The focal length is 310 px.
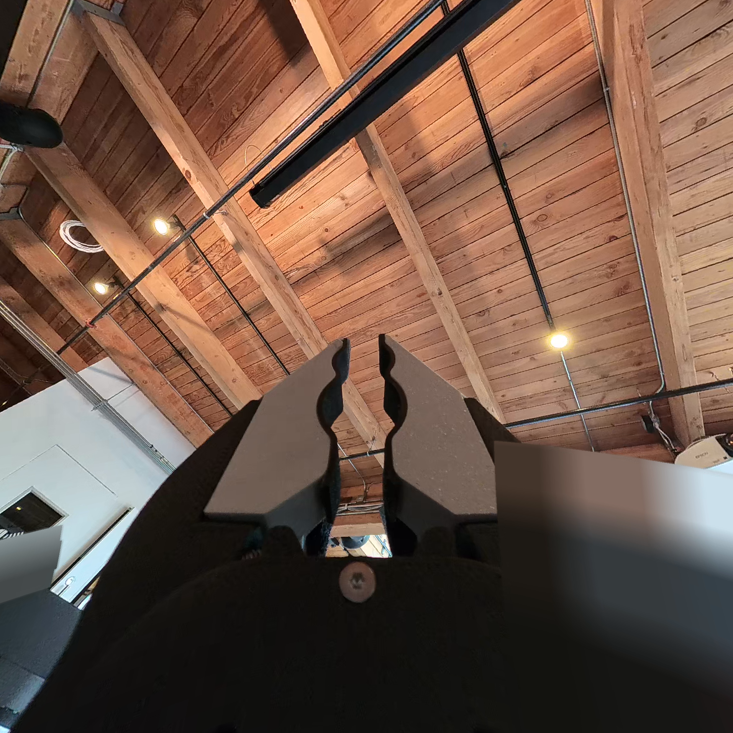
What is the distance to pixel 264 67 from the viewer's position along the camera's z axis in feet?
6.68

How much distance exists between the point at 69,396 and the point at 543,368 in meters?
5.20

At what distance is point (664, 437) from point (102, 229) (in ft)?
16.69

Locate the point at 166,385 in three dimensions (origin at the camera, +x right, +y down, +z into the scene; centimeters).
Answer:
(-263.2, 25.3, 407.7)

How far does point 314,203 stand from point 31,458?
158.71 inches

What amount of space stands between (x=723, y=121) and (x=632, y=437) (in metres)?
2.17

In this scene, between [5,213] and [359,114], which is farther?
[5,213]

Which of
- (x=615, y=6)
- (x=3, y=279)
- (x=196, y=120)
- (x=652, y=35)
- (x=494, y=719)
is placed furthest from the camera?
(x=3, y=279)

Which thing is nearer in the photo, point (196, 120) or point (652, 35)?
point (652, 35)

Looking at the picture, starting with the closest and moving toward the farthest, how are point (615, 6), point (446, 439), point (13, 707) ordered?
point (446, 439), point (13, 707), point (615, 6)

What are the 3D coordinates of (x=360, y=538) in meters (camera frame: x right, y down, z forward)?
(-0.071, 2.108, 3.776)

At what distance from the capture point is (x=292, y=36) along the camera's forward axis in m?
1.92

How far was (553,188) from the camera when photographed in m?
1.91

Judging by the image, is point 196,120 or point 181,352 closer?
point 196,120

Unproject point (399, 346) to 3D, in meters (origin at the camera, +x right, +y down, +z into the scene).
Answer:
(0.013, -0.008, 0.121)

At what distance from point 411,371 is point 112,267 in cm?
440.5

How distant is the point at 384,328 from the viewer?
2768 mm

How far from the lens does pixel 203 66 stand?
2.14 meters

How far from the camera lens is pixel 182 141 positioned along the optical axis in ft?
7.44

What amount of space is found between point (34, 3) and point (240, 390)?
116.79 inches

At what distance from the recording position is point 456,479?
0.07m

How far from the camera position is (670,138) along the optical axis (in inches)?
65.34

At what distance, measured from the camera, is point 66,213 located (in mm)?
3162
